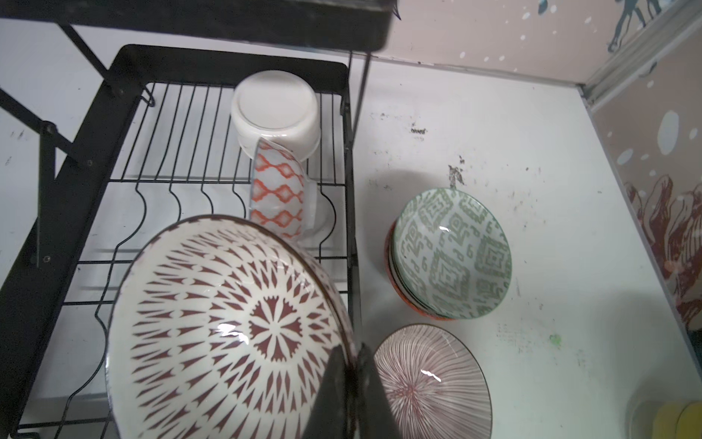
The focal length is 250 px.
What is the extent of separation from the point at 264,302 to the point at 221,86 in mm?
340

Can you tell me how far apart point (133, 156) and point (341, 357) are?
387 millimetres

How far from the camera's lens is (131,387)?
4.57 inches

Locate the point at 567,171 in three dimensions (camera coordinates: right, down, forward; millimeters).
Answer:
(352, -73, 407)

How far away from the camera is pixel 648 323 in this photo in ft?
1.08

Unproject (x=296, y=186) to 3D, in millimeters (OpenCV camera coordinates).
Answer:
(-48, -28, 224)

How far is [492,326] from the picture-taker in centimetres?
30.5

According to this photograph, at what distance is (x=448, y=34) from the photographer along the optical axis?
45.2cm

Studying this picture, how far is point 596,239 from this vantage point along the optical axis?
367mm

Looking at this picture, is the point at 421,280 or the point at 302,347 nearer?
the point at 302,347

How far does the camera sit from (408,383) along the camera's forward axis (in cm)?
25.3

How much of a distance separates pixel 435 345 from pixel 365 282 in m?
0.10

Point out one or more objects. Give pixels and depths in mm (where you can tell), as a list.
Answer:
- black two-tier wire dish rack [36,243]
- plain white bowl [275,110]: 285 mm

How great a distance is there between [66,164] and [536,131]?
635 millimetres

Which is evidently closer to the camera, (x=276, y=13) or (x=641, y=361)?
(x=276, y=13)

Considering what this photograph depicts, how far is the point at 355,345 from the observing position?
9.0 cm

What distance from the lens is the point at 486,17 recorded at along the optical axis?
0.43 m

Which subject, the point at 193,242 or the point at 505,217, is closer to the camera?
the point at 193,242
